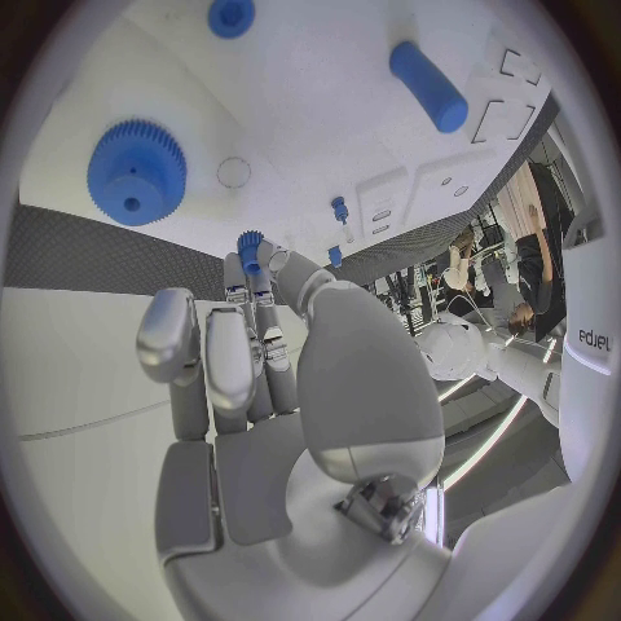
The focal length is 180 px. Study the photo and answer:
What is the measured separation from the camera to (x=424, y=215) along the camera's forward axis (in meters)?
0.217

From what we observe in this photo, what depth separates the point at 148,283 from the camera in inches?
7.11

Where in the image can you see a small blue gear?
(250, 242)

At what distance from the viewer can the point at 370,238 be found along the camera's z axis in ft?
0.843

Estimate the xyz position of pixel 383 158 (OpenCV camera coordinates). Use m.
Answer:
(0.064, -0.099, 0.112)

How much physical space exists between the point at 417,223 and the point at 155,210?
1.059ft

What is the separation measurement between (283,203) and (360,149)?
2.97 inches

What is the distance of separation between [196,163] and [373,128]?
0.115 m

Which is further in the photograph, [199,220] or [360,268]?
[360,268]

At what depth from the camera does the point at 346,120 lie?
3.15 inches

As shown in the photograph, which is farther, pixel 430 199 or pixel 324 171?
pixel 430 199

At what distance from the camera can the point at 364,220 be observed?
0.203 metres

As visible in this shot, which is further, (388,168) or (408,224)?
(408,224)

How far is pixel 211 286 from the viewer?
0.893 feet

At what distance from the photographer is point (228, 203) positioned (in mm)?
124

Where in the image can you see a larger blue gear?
(136, 172)

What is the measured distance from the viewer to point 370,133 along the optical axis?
0.089m

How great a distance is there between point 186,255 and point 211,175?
0.353 ft

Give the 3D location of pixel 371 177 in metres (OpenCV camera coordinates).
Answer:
(0.061, -0.096, 0.134)
